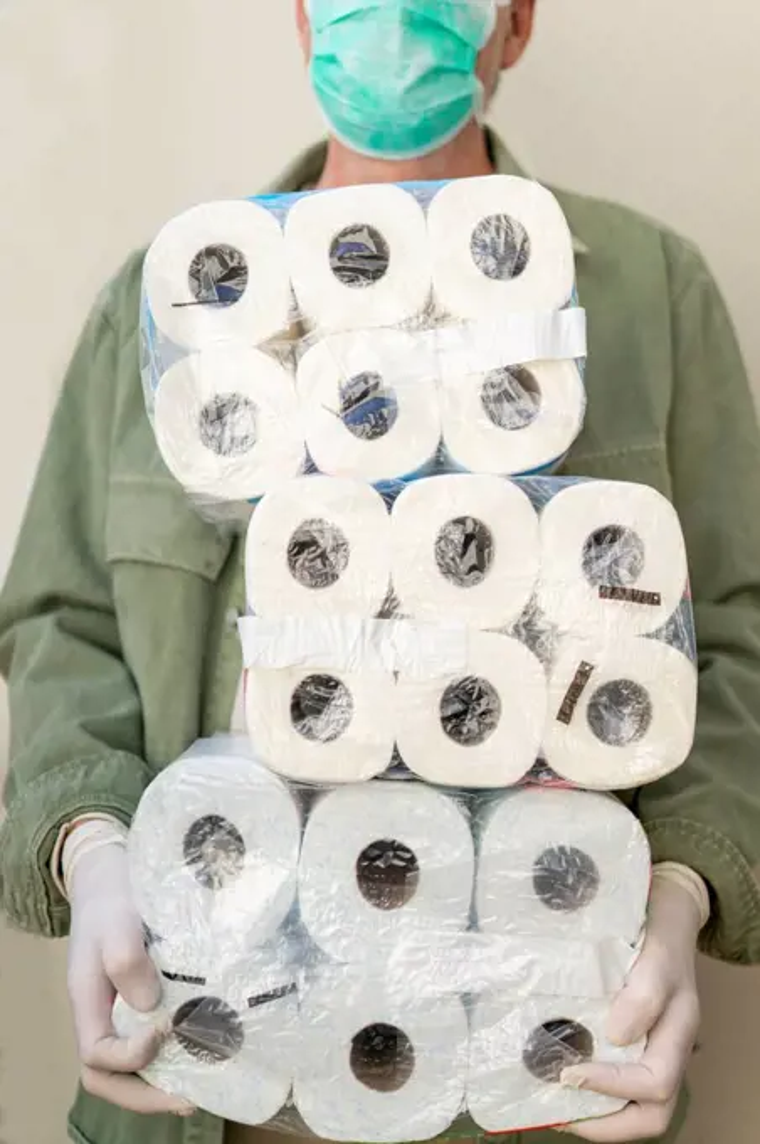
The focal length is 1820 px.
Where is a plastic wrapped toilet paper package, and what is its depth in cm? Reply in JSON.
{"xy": [380, 949], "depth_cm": 114.3}
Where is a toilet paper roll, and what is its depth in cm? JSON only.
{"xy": [216, 853], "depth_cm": 116.3}
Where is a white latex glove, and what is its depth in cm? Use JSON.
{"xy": [110, 976], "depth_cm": 116.0}
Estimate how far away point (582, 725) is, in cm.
113.6
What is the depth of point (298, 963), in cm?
115.1
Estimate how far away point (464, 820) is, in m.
1.150
